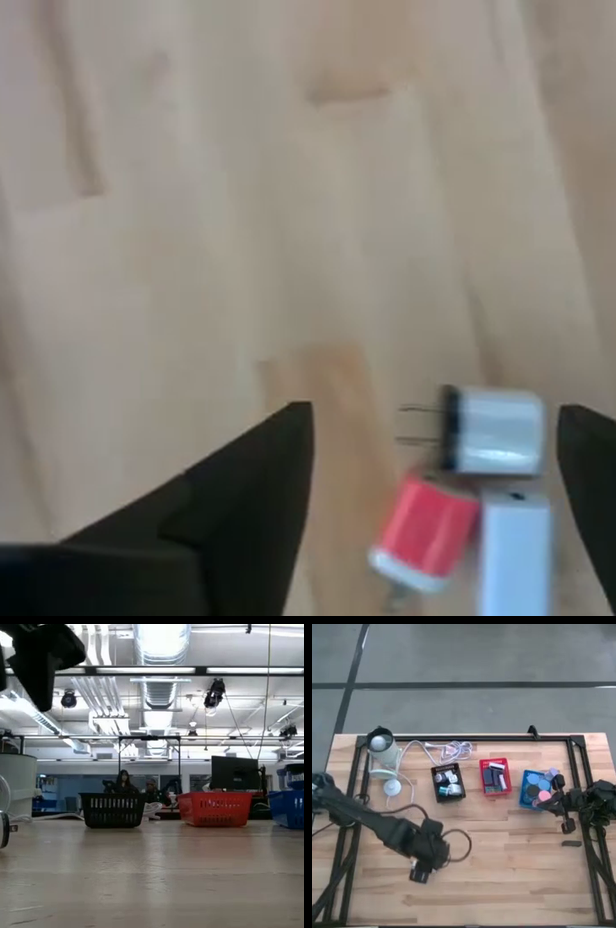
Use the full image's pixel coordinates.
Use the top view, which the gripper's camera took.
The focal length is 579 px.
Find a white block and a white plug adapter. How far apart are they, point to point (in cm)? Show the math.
White block: at (517, 561), depth ≈ 21.5 cm
White plug adapter: at (495, 433), depth ≈ 22.5 cm
Offset in the image plane ≈ 4.7 cm
Depth offset = 22.5 − 21.5 = 1.0 cm
Straight-line distance = √(offset in the image plane² + depth offset²) = √(4.7² + 1.0²) = 4.8 cm
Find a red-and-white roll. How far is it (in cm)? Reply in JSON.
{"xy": [428, 533], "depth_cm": 22.4}
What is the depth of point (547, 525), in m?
0.216
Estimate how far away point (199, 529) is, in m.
0.060
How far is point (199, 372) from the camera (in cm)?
26.0
